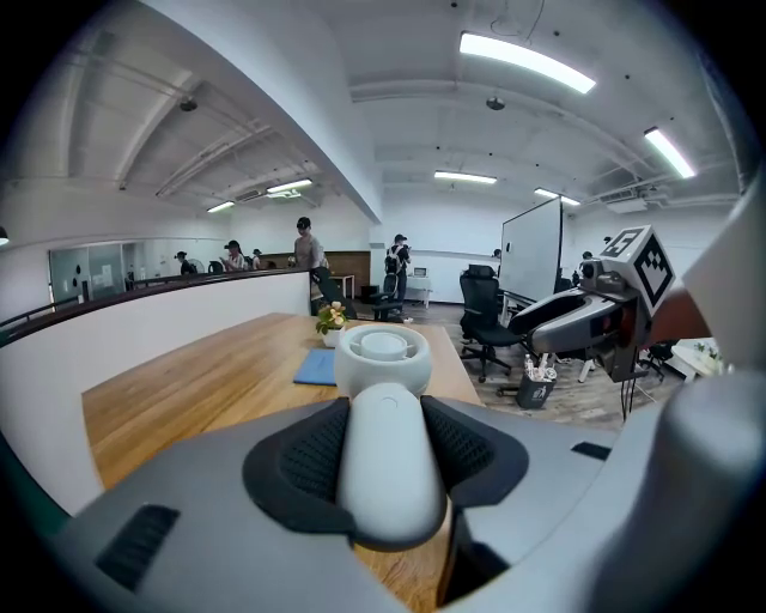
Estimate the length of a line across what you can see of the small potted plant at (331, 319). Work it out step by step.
Physical size: about 13.9 cm
Edge pixels: (323, 338), (339, 302)
Size in the image = sqrt((339 - 323)^2 + (338 - 302)^2) = 39 px
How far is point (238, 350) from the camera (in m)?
0.525
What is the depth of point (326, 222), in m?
4.744
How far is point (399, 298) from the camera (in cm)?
371.5
